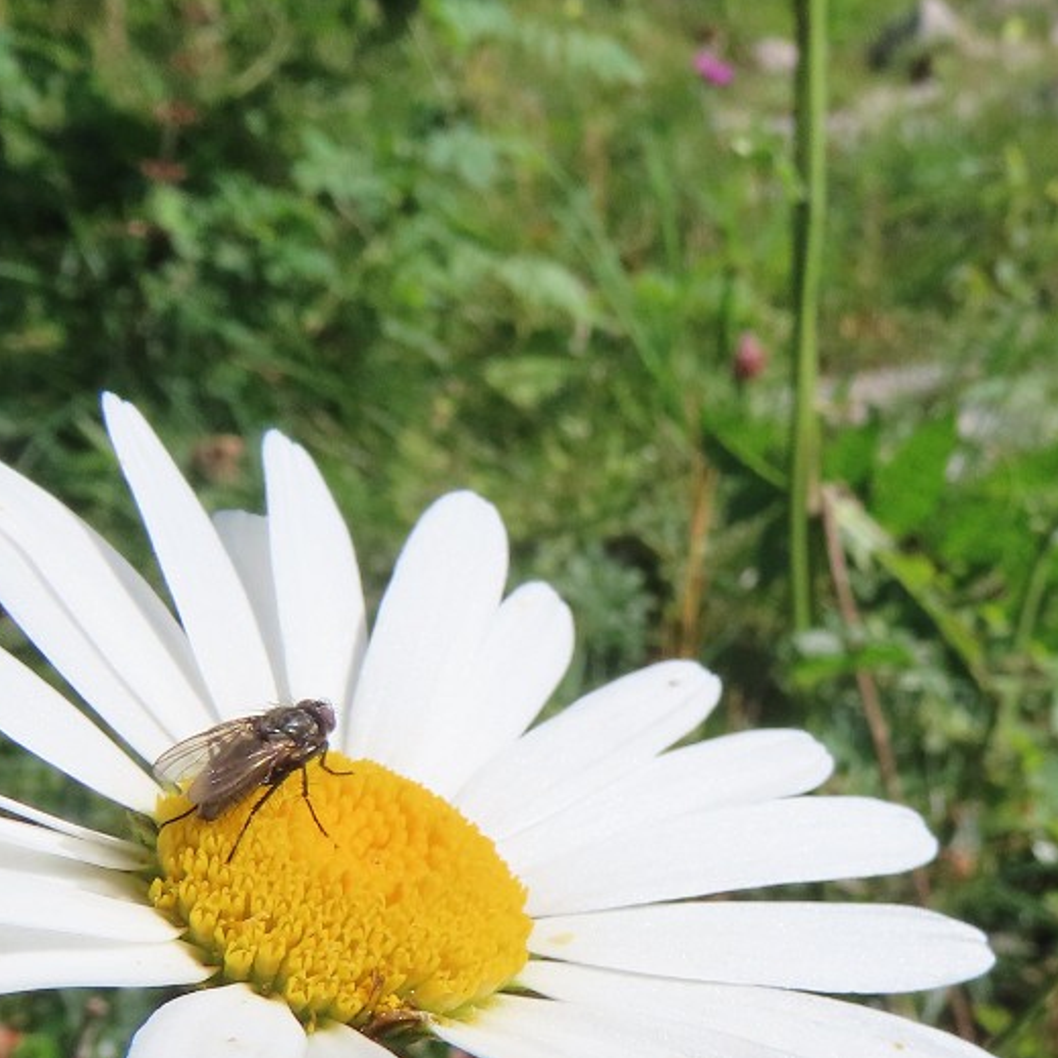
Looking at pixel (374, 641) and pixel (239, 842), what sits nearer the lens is pixel (239, 842).
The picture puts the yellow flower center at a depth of 6.7cm.
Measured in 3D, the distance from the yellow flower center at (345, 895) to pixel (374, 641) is 2.3cm.
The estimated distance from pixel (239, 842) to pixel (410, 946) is 0.7cm.
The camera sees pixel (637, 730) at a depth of 8.7cm.
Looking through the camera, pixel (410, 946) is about 6.7cm away.
